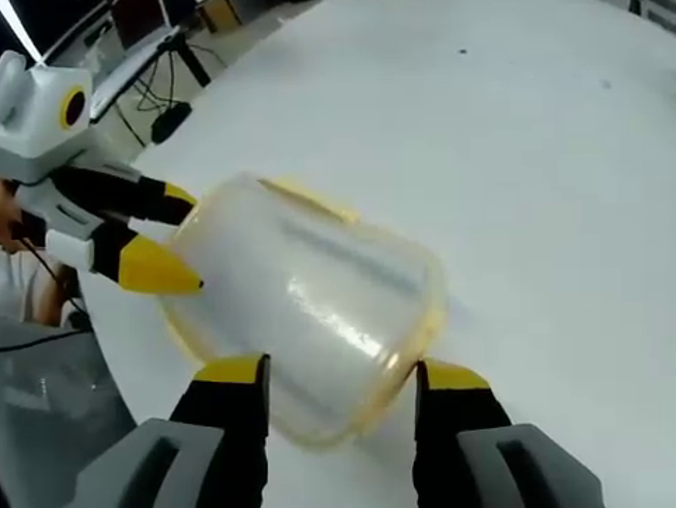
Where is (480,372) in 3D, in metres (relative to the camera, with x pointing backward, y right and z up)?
(-0.160, 0.088, -0.075)

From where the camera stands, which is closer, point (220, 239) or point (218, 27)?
point (220, 239)

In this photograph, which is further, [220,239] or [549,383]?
[220,239]

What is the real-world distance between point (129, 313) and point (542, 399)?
0.393m

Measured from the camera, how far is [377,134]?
0.277 meters

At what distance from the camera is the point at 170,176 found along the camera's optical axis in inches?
14.88

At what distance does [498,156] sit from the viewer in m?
0.222

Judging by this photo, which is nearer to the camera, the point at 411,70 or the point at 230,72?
the point at 411,70

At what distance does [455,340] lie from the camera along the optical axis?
17.4cm

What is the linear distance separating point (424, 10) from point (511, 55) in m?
0.255

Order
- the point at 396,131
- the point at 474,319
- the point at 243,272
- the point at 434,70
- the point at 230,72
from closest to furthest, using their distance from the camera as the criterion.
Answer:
the point at 474,319, the point at 243,272, the point at 396,131, the point at 434,70, the point at 230,72

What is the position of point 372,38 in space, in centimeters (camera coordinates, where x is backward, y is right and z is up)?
(-39.3, 5.8, 35.2)

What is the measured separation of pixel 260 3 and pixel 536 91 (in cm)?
507.0

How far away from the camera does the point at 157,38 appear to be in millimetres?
432

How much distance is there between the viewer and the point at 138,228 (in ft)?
1.141

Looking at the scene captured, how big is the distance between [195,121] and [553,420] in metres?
0.597

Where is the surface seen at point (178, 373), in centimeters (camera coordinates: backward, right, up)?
(-22.4, -14.1, -11.1)

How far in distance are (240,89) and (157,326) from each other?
0.406 meters

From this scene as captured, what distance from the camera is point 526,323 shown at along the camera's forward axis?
16.1 centimetres

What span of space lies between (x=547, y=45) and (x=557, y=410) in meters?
0.460

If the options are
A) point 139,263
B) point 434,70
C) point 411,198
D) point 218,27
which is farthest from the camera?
point 218,27

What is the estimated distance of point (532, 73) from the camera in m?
0.255

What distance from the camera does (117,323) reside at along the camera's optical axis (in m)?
0.280
